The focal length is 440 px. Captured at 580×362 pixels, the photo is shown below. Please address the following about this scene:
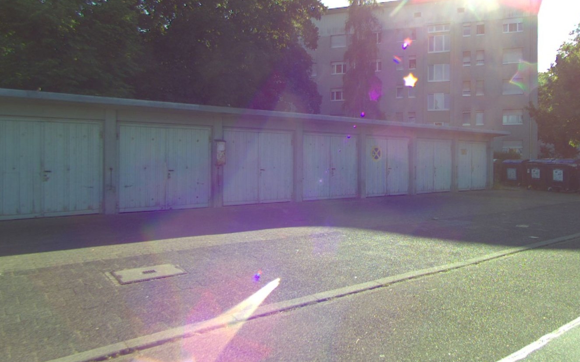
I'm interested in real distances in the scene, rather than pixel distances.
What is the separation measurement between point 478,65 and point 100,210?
3601cm

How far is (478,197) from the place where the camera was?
15987mm

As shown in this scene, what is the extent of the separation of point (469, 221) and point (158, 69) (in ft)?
63.2

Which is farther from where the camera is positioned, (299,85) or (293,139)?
(299,85)

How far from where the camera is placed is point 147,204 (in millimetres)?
12013

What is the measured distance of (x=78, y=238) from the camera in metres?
8.49

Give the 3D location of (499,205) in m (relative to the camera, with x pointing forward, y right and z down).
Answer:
(13.30, 6.63, 0.74)

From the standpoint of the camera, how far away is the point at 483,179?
66.3 ft

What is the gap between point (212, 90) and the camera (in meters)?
26.0

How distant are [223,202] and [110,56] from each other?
1362 cm

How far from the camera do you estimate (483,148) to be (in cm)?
2015

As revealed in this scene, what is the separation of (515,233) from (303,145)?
7.51 m

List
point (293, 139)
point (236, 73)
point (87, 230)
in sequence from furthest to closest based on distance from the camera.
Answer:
point (236, 73)
point (293, 139)
point (87, 230)

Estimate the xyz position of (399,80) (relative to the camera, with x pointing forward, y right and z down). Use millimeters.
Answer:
(41127, 10700, -9455)

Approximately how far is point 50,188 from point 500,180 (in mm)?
18654

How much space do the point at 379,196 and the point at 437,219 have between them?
18.9 ft

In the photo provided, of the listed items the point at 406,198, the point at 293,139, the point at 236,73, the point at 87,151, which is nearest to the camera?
the point at 87,151

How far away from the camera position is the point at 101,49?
21.7m

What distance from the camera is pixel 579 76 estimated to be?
22222mm

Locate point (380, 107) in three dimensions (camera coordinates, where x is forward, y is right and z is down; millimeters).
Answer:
(42031, 8979, -6990)

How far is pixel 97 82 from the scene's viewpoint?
22.1 metres

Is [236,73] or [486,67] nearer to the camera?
[236,73]

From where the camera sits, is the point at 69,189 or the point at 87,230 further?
the point at 69,189
